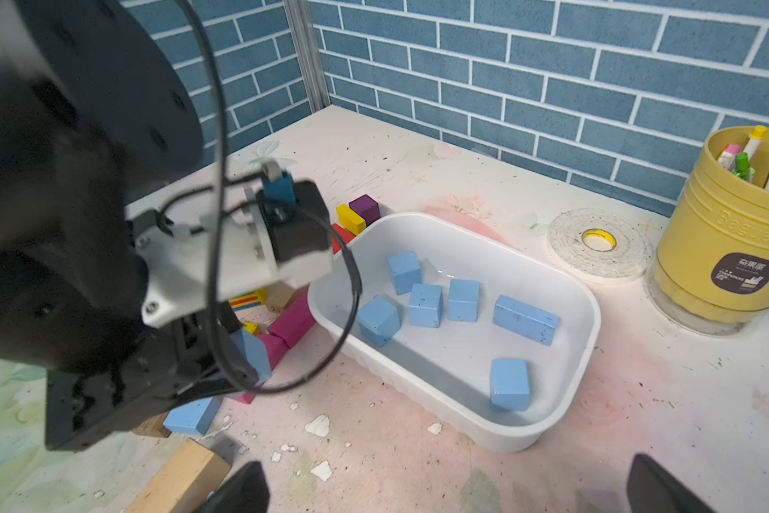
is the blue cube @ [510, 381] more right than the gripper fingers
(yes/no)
yes
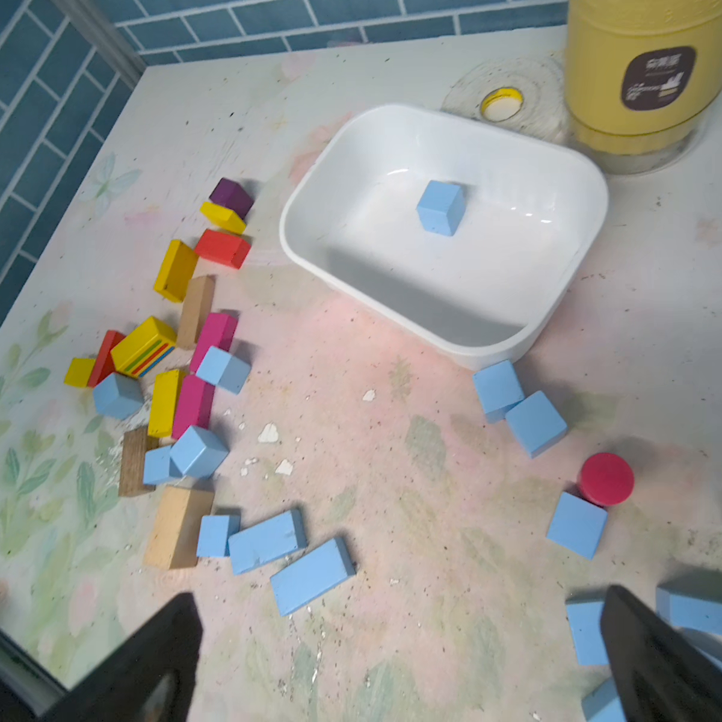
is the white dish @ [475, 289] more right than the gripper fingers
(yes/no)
yes
